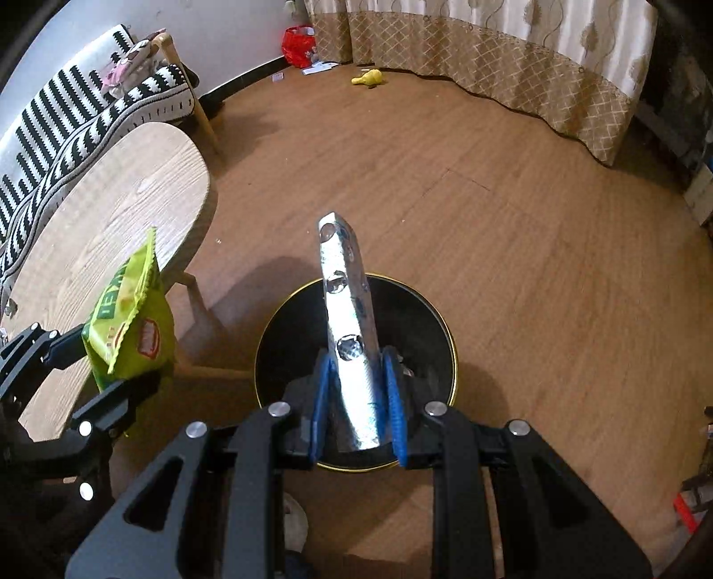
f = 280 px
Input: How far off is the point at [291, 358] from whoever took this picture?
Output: 0.395 meters.
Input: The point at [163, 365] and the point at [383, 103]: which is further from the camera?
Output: The point at [383, 103].
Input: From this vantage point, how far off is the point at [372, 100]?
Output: 1.040 meters.
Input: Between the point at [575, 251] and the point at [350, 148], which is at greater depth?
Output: The point at [350, 148].
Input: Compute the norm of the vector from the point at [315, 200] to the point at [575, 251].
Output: 0.789 meters.
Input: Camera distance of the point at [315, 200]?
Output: 0.767 meters.
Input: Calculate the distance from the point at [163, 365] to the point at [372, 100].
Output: 1.324 meters.
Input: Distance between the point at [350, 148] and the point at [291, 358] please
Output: 0.771 meters.
